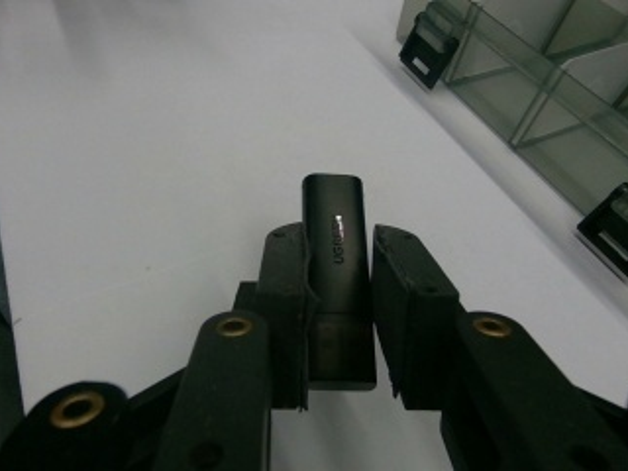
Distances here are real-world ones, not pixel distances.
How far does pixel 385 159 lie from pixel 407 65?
6.7cm

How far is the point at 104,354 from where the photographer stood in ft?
0.402

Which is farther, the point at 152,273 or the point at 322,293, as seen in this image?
the point at 152,273

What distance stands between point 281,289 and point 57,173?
0.131 m

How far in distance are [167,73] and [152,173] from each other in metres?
0.066

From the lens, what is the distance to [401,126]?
0.195m

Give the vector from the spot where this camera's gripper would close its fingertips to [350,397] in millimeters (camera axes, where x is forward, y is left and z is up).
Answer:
(10, -4, -40)

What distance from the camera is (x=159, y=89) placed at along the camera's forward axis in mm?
193

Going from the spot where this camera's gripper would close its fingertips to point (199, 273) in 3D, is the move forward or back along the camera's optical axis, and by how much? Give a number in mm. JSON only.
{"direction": "forward", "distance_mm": 28}

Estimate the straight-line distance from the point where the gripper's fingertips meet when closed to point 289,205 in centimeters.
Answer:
5.4

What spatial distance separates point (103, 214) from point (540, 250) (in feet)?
0.530

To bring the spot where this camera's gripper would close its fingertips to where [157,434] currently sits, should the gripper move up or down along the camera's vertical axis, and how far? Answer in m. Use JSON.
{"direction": "down", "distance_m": 0.024}

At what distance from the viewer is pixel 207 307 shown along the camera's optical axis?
13.4cm

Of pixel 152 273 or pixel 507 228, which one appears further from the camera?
pixel 507 228

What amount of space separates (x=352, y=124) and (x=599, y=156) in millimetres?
96

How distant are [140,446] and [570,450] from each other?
0.183 feet

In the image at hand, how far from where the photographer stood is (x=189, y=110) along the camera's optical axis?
187 mm

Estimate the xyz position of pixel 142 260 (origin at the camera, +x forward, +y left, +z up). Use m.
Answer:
(0.142, 0.058, -0.008)

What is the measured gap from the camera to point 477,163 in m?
0.186

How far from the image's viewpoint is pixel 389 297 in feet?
0.264

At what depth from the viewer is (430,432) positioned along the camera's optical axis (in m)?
0.120

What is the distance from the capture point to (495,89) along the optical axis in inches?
7.39

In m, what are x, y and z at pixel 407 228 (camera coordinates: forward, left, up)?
(0.161, -0.035, 0.003)

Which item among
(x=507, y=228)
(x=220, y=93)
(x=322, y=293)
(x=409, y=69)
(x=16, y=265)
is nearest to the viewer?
(x=322, y=293)

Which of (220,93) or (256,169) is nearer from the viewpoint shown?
(256,169)

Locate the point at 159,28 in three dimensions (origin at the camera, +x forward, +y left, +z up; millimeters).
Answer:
(222, 81, 110)

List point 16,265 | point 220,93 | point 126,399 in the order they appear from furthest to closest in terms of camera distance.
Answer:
point 220,93, point 16,265, point 126,399
